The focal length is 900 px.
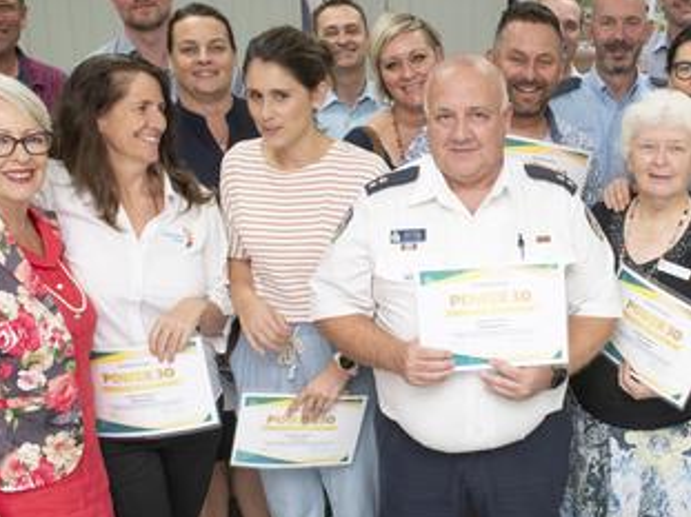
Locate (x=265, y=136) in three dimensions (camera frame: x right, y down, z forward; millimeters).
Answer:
(-187, -293, 2194)

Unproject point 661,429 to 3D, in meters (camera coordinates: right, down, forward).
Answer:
(0.78, 0.42, 2.14)

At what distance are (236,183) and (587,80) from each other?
131 centimetres

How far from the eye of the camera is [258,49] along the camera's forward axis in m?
2.17

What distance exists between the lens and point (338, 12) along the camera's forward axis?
10.4 feet

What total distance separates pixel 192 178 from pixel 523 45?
972mm

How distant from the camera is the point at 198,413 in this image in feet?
6.96

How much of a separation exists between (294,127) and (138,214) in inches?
16.1

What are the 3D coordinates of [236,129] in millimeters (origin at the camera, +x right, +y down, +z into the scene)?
(-330, -399, 2848)

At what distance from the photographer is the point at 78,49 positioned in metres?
6.08

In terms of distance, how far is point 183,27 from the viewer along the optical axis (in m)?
2.75

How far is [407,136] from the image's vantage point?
2.56 metres

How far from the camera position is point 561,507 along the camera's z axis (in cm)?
217

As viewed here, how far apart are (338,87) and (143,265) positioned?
54.3 inches

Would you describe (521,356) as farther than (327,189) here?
No

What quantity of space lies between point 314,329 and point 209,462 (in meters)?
0.42

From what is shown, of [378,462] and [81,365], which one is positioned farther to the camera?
[378,462]

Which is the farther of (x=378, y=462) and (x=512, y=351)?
(x=378, y=462)

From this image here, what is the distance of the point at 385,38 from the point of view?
2545 millimetres

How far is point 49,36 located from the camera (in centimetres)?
600

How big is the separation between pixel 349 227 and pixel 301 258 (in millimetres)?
324
